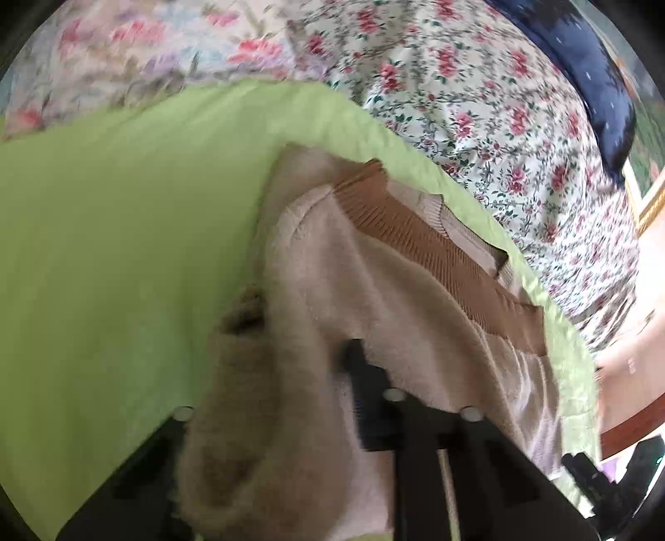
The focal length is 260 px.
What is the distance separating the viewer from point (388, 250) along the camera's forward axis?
0.627ft

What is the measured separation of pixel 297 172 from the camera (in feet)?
0.64

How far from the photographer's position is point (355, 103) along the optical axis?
355 mm

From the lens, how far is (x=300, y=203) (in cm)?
16.6

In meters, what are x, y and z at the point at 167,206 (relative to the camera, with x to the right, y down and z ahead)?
(-0.106, -0.049, 0.143)

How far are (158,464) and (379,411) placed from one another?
0.242 feet

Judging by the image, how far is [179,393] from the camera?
3.85 inches

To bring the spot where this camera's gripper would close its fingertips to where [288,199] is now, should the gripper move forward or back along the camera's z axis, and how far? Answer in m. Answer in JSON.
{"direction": "forward", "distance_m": 0.049}

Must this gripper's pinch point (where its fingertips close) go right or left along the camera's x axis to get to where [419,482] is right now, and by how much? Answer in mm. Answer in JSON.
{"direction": "right", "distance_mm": 22}

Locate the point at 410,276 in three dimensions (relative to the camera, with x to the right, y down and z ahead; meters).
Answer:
(0.060, -0.002, 0.179)

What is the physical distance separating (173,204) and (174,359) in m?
0.10

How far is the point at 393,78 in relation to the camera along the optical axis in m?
0.30

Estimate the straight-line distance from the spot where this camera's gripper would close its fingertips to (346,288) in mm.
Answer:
37

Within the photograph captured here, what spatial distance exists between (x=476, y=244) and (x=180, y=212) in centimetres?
34.9

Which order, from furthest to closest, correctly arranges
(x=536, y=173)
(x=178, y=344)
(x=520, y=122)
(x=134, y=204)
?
(x=536, y=173) > (x=520, y=122) > (x=134, y=204) > (x=178, y=344)

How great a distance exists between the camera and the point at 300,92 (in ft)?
0.91

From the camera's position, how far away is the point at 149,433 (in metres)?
0.08

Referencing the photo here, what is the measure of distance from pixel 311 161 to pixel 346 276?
120mm

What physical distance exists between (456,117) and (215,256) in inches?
15.83

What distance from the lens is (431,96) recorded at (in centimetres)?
29.5

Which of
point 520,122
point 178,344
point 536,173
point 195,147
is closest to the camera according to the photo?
point 178,344

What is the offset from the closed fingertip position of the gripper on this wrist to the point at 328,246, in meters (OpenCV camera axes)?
(0.001, -0.056, 0.030)

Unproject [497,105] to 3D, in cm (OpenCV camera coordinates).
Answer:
(26.4, -27.1, 26.3)

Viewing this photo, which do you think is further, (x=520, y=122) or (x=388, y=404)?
(x=520, y=122)

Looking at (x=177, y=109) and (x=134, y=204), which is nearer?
(x=134, y=204)

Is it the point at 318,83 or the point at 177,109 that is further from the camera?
the point at 318,83

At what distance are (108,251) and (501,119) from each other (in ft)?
1.64
